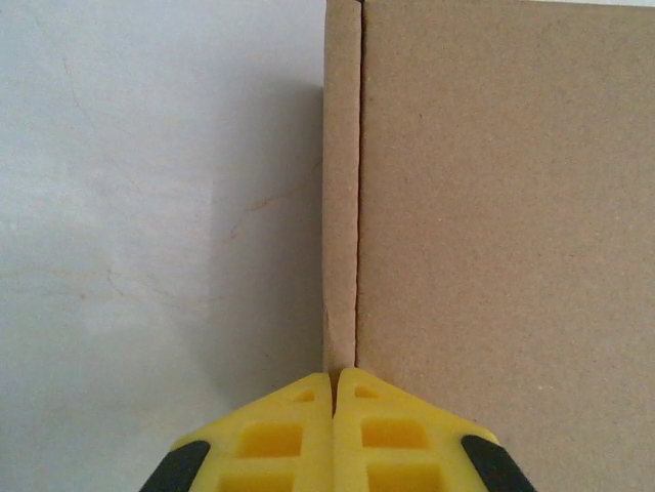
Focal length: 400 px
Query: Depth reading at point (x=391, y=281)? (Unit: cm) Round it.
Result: 9 centimetres
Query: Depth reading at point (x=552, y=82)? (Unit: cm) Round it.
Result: 10 centimetres
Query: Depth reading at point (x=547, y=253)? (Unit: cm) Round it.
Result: 10 centimetres
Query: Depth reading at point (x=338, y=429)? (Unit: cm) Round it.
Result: 7 centimetres
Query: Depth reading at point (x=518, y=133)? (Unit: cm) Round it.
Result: 10 centimetres
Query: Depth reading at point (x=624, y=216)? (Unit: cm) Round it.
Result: 10 centimetres
